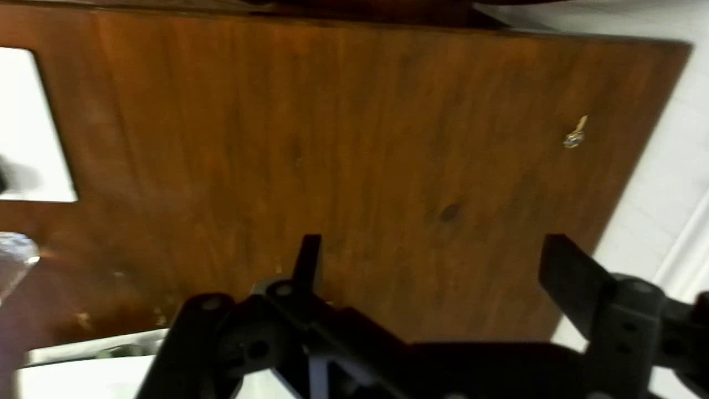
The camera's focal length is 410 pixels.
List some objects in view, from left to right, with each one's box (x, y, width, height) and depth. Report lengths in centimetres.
clear glass object: [0, 232, 40, 72]; 58.4 cm
white rectangular board: [0, 47, 77, 155]; 52.0 cm
white rectangular board: [14, 329, 281, 70]; 68.8 cm

